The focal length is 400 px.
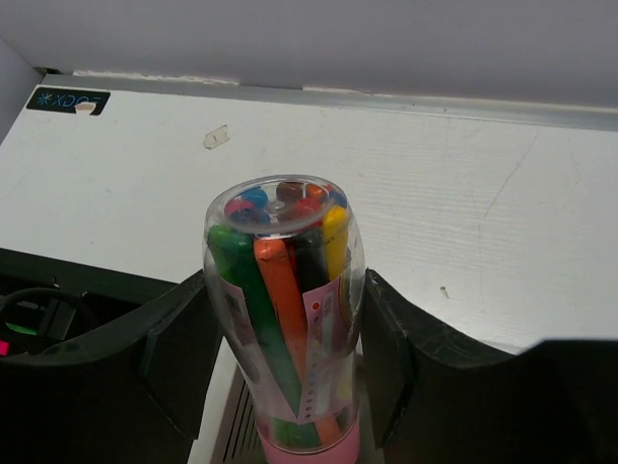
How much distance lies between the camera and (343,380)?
0.464 ft

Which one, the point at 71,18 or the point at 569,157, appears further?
the point at 71,18

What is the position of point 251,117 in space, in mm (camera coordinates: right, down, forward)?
(-60, -120, 414)

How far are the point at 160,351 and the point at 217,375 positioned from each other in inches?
4.13

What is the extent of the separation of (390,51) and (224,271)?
32.8cm

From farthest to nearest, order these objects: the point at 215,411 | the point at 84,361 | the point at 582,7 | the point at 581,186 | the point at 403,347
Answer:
1. the point at 581,186
2. the point at 582,7
3. the point at 215,411
4. the point at 403,347
5. the point at 84,361

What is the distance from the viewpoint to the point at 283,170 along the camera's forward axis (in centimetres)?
38.1

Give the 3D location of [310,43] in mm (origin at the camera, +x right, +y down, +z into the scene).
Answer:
(1, -182, 383)

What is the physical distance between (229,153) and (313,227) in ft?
1.020

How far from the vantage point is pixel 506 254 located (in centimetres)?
31.8

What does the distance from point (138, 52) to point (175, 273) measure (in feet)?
0.883

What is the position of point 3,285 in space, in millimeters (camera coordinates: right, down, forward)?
(-184, 32, 235)

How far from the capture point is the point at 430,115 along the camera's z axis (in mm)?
384

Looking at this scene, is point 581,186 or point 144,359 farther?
point 581,186

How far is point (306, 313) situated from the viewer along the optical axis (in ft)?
0.386

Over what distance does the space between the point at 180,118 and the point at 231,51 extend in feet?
0.295

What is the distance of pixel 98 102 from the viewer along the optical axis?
45.9 cm

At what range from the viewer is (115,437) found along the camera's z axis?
67 mm

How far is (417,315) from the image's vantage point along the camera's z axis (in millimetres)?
97

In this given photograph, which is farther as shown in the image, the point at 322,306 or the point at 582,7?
the point at 582,7

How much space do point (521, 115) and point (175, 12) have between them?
34.5cm

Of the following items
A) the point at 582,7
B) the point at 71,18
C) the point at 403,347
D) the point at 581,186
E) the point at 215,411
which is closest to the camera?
the point at 403,347

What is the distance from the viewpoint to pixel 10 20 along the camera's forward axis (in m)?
0.446
